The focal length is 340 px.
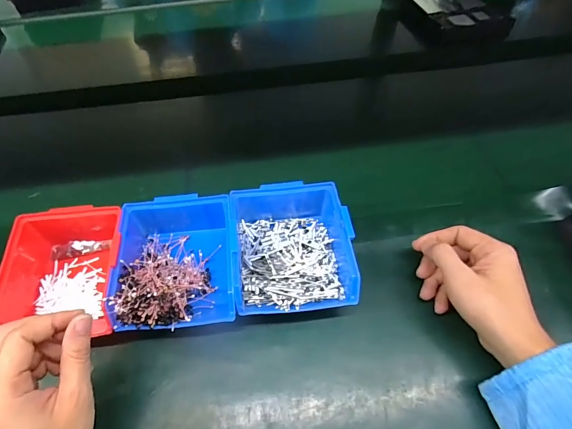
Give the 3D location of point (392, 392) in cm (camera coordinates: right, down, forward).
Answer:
(10.0, 17.1, 34.2)

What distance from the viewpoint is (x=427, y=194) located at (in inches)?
22.20

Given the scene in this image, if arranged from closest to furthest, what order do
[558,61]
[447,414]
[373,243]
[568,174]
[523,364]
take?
1. [523,364]
2. [447,414]
3. [373,243]
4. [568,174]
5. [558,61]

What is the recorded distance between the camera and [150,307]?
32.2cm

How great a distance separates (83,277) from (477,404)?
429 millimetres

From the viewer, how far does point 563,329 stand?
399 millimetres

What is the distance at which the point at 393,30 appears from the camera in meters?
0.958

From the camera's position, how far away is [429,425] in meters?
0.331

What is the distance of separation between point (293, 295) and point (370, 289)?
95 mm

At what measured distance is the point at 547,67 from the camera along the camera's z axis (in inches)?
24.74

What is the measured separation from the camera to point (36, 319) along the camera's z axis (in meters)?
0.246

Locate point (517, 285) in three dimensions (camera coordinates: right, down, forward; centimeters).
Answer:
(20.8, 6.5, 33.5)

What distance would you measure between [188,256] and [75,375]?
0.171 metres

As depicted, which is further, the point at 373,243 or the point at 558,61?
the point at 558,61

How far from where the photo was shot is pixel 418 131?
0.821m

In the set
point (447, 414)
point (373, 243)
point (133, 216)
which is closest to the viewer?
point (447, 414)

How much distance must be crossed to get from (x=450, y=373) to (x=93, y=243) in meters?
0.412

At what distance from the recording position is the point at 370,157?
0.652 meters

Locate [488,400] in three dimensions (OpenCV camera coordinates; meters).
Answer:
(0.180, 0.168, 0.331)

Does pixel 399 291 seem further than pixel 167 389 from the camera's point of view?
Yes

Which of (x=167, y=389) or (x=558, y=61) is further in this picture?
(x=558, y=61)

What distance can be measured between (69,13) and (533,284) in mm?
1013

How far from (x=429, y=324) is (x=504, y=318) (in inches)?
2.91
